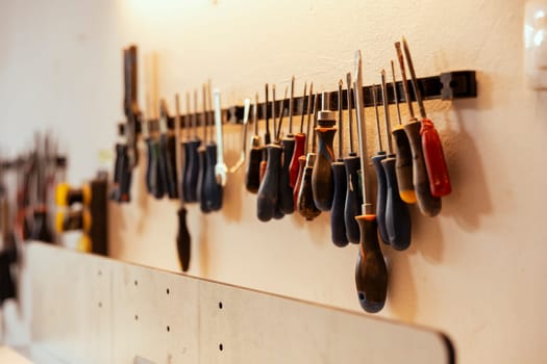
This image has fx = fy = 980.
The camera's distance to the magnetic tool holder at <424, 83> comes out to 1199 mm.
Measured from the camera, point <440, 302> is 1201 mm away.
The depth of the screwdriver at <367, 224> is 1220 mm.
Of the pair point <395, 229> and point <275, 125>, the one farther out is point <275, 125>.
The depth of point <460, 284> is 1180 mm.
